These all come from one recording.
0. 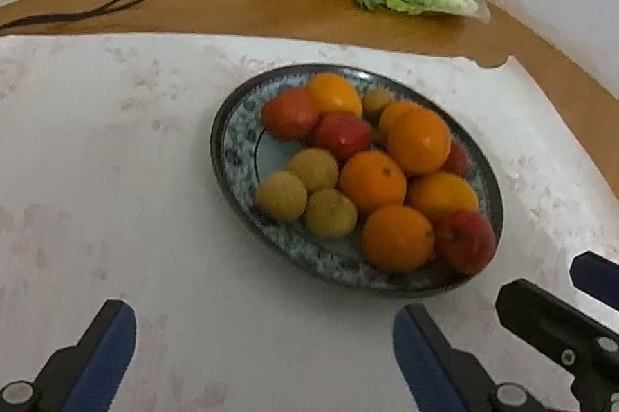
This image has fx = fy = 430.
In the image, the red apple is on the right.
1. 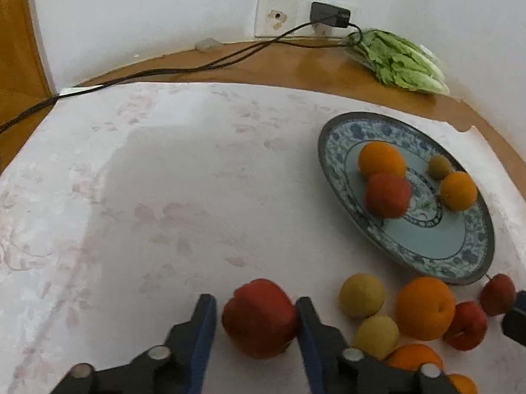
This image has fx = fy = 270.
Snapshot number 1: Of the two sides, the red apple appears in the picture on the right.
